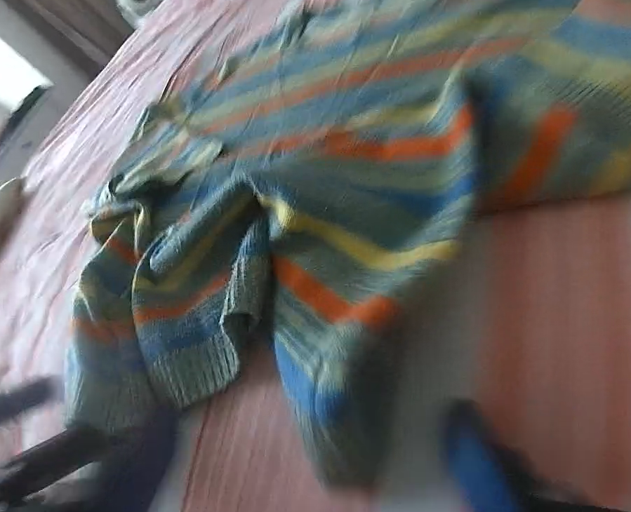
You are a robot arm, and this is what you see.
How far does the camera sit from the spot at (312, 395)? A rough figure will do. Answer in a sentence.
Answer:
The camera is 12 centimeters from the spot at (312, 395).
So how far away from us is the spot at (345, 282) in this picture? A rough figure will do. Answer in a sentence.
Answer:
It's roughly 14 centimeters from the lens.
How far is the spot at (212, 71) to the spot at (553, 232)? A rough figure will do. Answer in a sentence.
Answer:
They're about 40 centimeters apart.
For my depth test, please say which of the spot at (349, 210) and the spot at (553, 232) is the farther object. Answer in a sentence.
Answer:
The farther one is the spot at (349, 210).
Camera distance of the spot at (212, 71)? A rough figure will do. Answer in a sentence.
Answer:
I'd estimate 43 centimeters.
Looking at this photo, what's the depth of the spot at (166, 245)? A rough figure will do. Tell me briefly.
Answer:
About 19 centimeters from the camera.
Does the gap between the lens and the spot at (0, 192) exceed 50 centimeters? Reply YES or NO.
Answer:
YES
